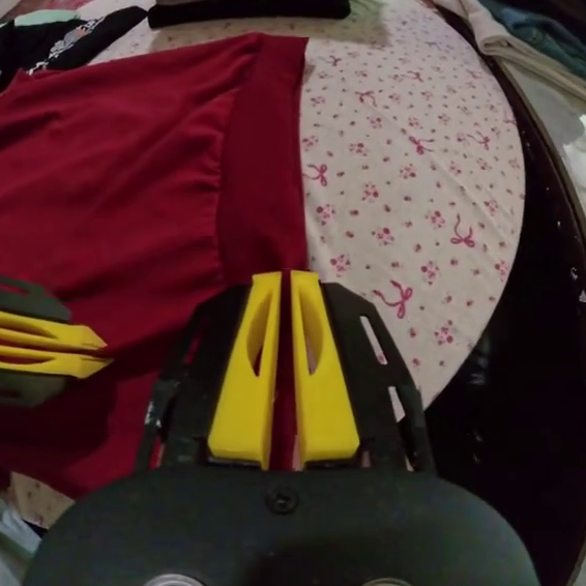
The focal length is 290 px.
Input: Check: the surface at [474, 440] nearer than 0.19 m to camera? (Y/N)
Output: N
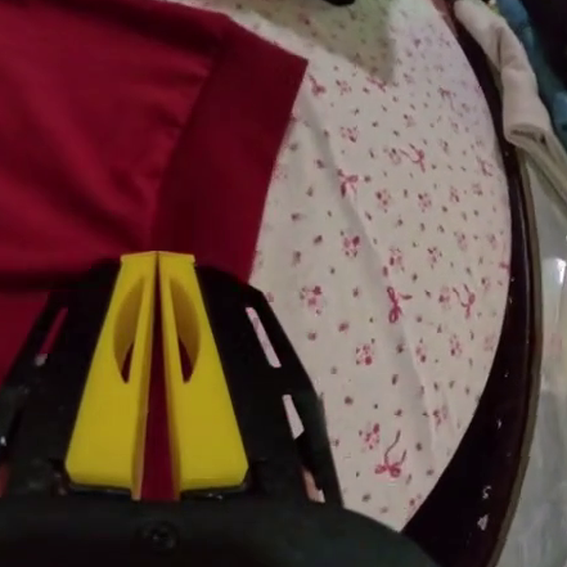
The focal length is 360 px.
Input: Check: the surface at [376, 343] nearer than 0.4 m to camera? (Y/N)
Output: Y
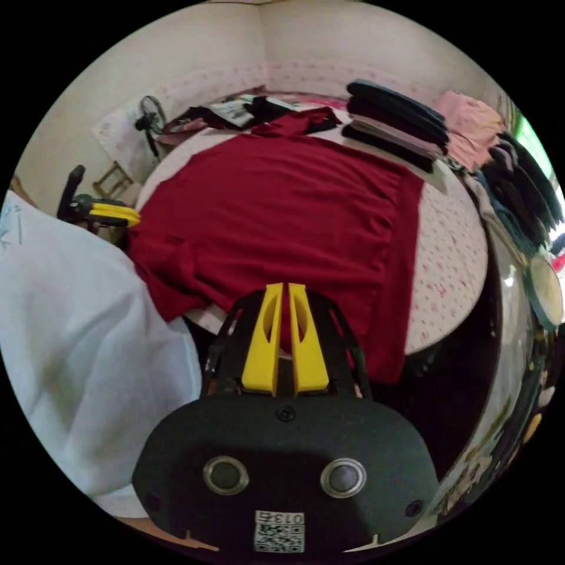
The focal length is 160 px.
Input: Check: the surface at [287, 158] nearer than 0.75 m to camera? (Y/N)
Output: Y
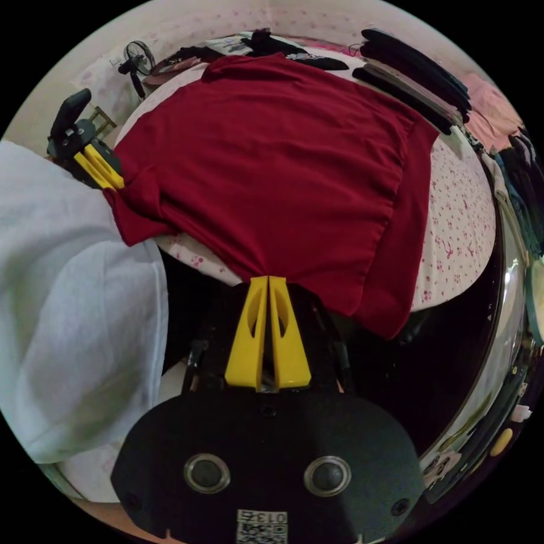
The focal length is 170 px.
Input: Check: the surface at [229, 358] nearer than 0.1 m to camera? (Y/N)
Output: Y
